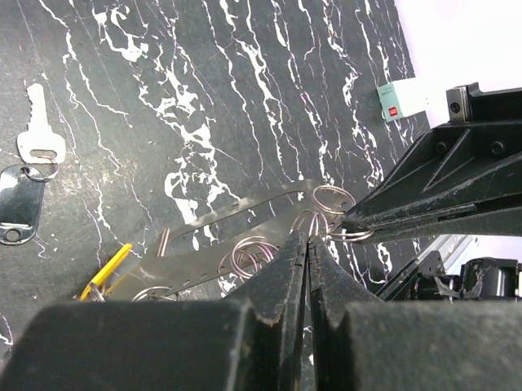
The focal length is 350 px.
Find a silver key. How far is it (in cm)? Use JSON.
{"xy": [37, 140], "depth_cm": 22.1}
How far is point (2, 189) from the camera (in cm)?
20.4
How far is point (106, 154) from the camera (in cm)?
25.1
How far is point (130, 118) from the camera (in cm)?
26.7
